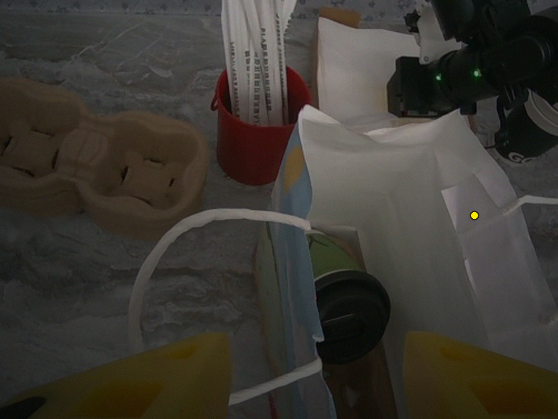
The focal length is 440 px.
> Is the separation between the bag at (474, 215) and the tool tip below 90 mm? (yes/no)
No.
